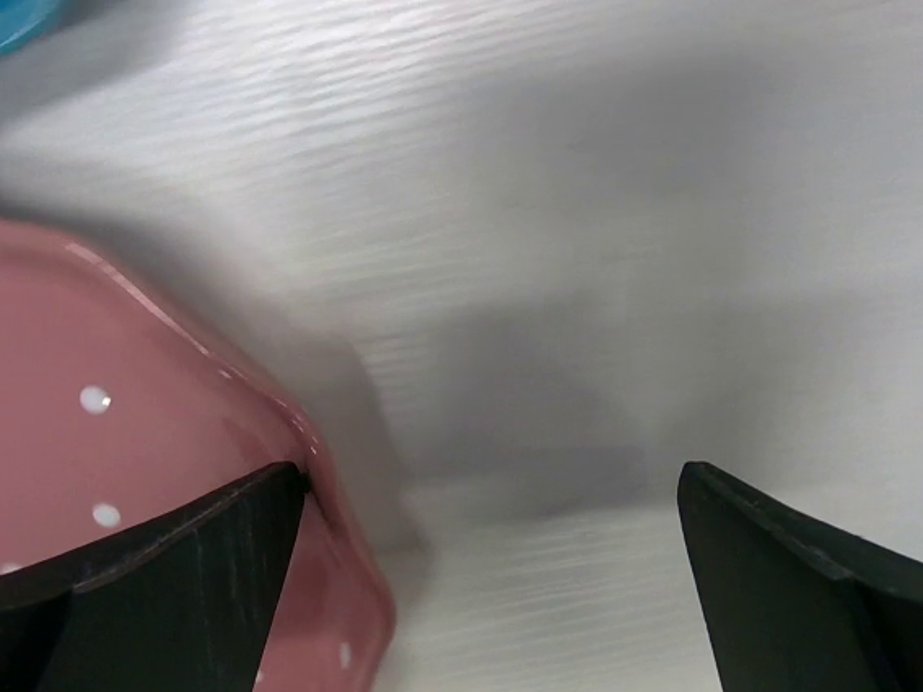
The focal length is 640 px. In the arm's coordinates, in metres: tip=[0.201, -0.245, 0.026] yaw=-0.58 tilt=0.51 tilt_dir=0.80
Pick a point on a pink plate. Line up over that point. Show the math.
Pink plate: at (114, 440)
Going straight down, the gripper lands at: (488, 457)
Gap right in the image ≈ -0.085 m
Gap up in the image ≈ 0.010 m
Image right, in the arm's axes = (cos(yaw), sin(yaw)) = (cos(-0.58), sin(-0.58)) = (0.836, -0.548)
Image up, in the arm's axes = (-sin(yaw), cos(yaw)) = (0.548, 0.836)
Move = gap right * image right + gap up * image up = -0.085 * (0.836, -0.548) + 0.010 * (0.548, 0.836) = (-0.066, 0.055) m
New position = tip + move = (0.201, -0.245) + (-0.066, 0.055) = (0.135, -0.190) m
Length of the move = sqrt((-0.066)^2 + 0.055^2) = 0.086 m
Lined up before moving (within 0.02 m)? 0.086 >= 0.02, so no
